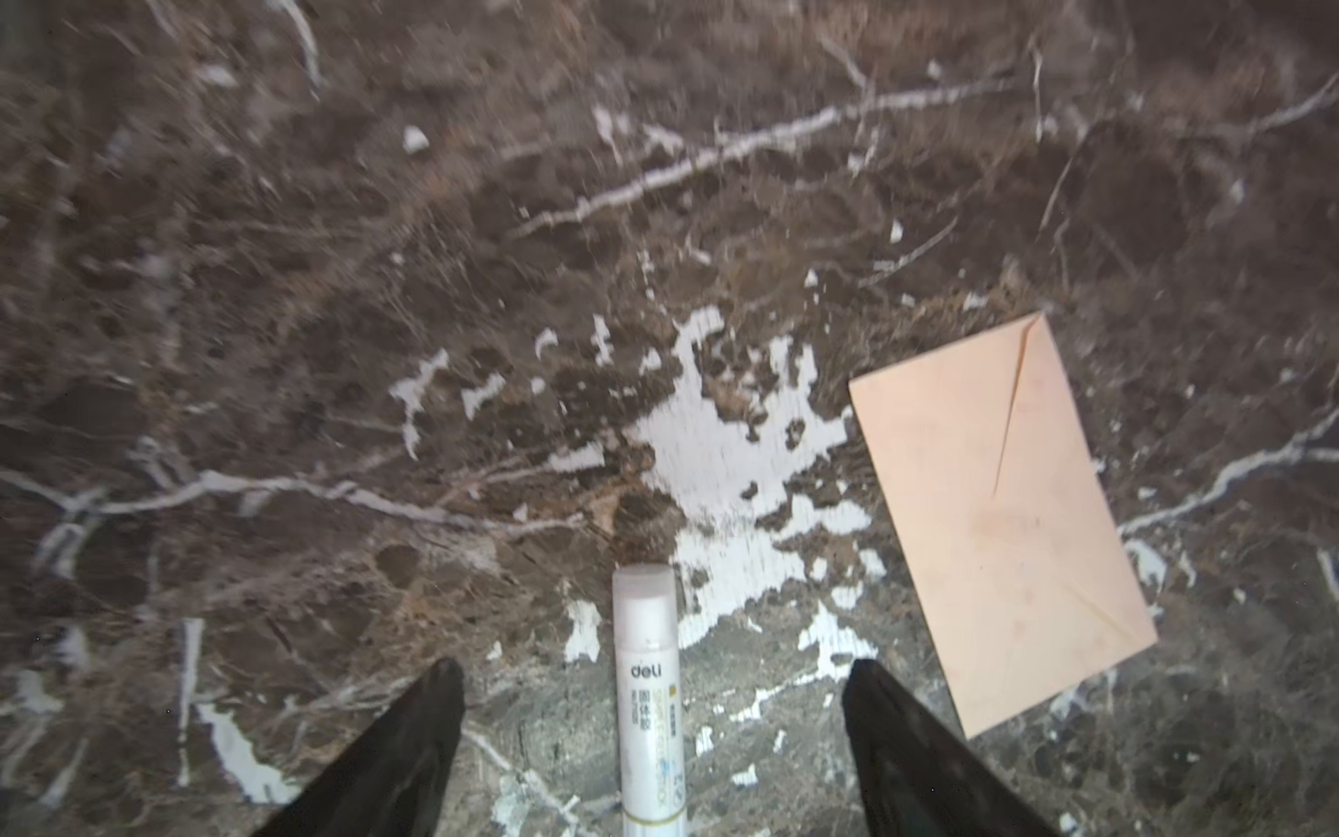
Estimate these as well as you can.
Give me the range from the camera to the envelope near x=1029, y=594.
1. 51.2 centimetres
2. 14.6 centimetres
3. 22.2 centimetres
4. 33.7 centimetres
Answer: 3
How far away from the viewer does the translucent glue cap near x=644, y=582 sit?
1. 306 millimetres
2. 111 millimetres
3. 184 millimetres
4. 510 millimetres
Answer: 3
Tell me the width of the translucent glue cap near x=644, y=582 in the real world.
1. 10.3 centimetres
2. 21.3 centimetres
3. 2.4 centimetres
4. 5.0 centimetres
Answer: 3
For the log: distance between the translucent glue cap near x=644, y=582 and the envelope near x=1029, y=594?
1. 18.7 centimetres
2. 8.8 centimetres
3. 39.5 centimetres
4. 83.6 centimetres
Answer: 1
